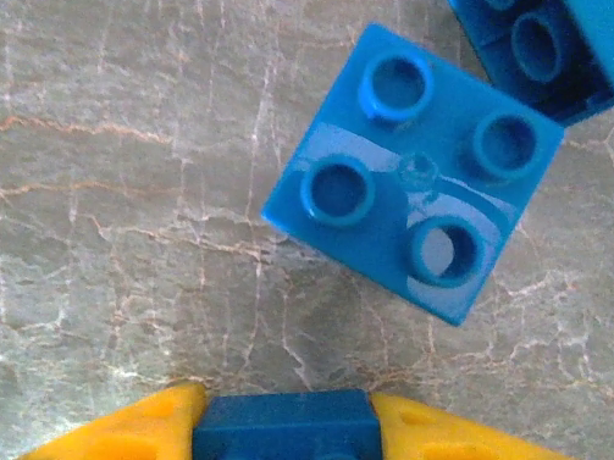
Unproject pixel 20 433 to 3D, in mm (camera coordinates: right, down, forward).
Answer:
(-62, 44, 100)

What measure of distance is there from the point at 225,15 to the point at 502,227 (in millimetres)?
76

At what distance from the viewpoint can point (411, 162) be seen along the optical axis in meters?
0.064

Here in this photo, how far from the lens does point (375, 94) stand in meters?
0.062

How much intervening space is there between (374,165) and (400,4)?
60 mm

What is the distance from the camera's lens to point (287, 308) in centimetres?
10.3

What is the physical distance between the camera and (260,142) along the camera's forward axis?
0.341ft

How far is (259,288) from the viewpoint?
103 mm

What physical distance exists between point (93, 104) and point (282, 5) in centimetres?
4.7

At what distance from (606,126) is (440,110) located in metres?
0.064

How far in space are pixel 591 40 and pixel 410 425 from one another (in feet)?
0.219

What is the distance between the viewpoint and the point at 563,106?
89 millimetres

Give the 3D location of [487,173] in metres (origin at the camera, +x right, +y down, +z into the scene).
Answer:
(0.023, -0.007, 0.062)

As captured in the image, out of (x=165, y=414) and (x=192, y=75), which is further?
(x=192, y=75)

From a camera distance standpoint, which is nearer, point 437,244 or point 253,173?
point 437,244

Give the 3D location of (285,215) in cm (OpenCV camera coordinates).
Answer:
(-0.3, -0.2, 6.4)

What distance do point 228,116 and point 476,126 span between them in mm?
59

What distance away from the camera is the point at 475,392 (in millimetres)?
103

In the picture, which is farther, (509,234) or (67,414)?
(67,414)

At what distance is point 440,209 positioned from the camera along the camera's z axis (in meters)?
0.064

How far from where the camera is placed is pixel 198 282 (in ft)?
0.336
